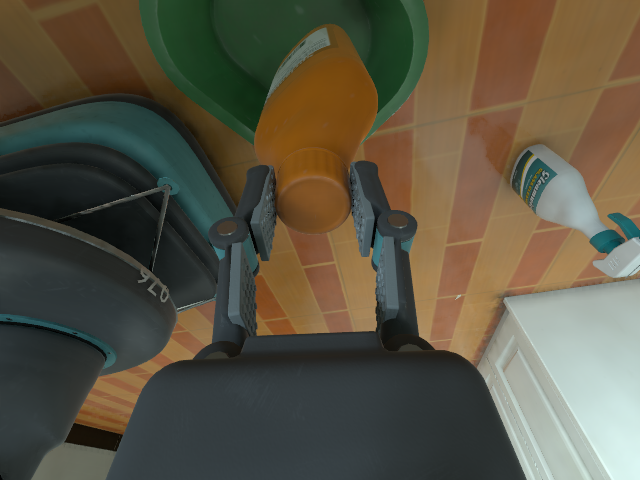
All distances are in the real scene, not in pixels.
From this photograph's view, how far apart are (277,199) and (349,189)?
0.034 metres

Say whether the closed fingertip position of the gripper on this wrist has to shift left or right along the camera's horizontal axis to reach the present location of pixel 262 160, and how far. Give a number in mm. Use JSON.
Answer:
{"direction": "left", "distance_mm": 37}

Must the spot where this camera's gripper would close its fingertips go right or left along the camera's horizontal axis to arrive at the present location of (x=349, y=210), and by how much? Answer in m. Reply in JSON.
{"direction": "right", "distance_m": 0.018}

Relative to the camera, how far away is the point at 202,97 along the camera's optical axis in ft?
1.146

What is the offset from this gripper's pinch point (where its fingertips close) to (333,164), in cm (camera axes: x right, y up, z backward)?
(1.0, 1.6, 0.6)

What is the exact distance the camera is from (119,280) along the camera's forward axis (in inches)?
12.07

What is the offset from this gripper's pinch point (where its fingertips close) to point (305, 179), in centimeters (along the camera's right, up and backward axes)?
(-0.3, 0.7, 1.4)

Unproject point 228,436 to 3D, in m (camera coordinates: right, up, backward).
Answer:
(-0.016, -0.033, -0.046)

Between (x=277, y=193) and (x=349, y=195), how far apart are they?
0.034m

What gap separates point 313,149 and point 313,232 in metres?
0.042

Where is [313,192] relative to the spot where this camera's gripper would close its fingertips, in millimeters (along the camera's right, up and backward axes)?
(0, 2, 9)

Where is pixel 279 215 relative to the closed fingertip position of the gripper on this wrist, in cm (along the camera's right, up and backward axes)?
(-1.7, -0.8, 0.0)

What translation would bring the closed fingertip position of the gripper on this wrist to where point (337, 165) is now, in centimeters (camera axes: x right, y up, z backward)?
(1.2, 1.6, 0.4)

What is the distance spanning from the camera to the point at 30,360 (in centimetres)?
30.2

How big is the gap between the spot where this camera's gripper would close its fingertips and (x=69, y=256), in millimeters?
295

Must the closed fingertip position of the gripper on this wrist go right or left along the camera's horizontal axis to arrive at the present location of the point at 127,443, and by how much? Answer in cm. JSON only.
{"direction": "left", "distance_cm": 3.0}

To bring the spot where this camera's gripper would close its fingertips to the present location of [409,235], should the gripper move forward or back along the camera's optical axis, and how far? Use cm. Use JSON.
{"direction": "back", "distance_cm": 3.7}

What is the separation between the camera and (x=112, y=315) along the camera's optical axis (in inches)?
12.73

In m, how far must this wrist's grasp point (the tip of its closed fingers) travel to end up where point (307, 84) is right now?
0.081

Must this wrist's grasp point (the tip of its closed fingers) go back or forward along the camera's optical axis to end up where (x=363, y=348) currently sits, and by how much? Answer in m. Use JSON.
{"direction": "back", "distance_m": 0.075}
